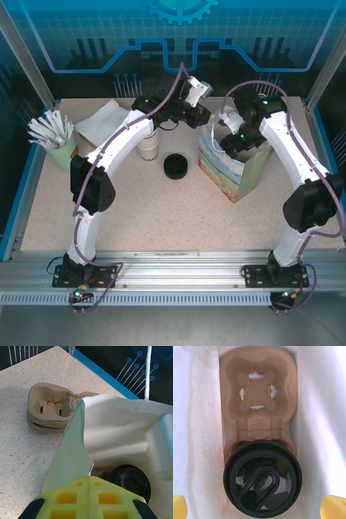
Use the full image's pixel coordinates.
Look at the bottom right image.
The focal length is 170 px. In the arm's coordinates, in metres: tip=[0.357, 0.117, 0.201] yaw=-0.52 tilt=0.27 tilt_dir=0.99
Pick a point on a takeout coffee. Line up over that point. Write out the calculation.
Takeout coffee: at (262, 480)
Going straight down, the gripper lands at: (251, 457)
Error right in the picture ≈ 0.012 m
Error up in the picture ≈ -0.027 m
Picture right, in the arm's axes = (cos(yaw), sin(yaw)) = (cos(-0.52), sin(-0.52)) = (0.868, -0.497)
Picture up, in the arm's axes = (-sin(yaw), cos(yaw)) = (0.497, 0.868)
Move = error right · picture right + error up · picture up = 0.012 · (0.868, -0.497) + (-0.027) · (0.497, 0.868) = (-0.003, -0.029) m
New position = tip + move = (0.357, 0.117) + (-0.003, -0.029) = (0.354, 0.088) m
Distance to move = √((-0.003)² + (-0.029)²) = 0.029 m
Already lined up (within 0.02 m)? 0.029 ≥ 0.02, so no
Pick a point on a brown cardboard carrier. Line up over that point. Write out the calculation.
Brown cardboard carrier: at (258, 392)
Going straight down, the gripper lands at: (251, 457)
Error right in the picture ≈ 0.012 m
Error up in the picture ≈ 0.074 m
Picture right, in the arm's axes = (cos(yaw), sin(yaw)) = (cos(-0.52), sin(-0.52)) = (0.868, -0.497)
Picture up, in the arm's axes = (-sin(yaw), cos(yaw)) = (0.497, 0.868)
Move = error right · picture right + error up · picture up = 0.012 · (0.868, -0.497) + 0.074 · (0.497, 0.868) = (0.047, 0.058) m
New position = tip + move = (0.357, 0.117) + (0.047, 0.058) = (0.404, 0.175) m
Distance to move = √(0.047² + 0.058²) = 0.075 m
Already lined up (within 0.02 m)? 0.075 ≥ 0.02, so no
